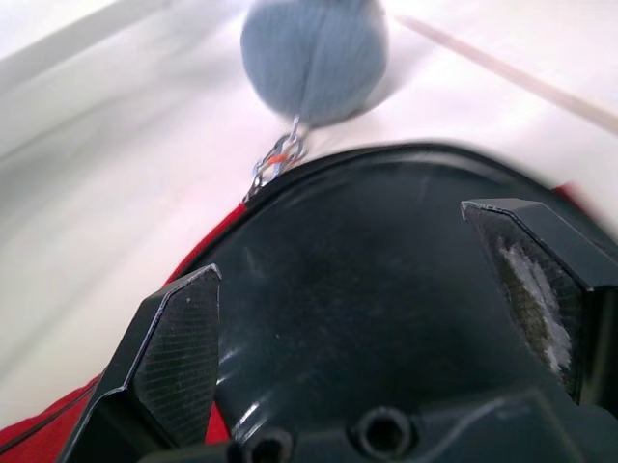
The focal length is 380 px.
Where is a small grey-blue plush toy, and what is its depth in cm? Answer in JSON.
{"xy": [314, 53], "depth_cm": 18.2}
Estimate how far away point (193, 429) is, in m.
0.07
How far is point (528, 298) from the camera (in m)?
0.07
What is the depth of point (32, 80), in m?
0.27
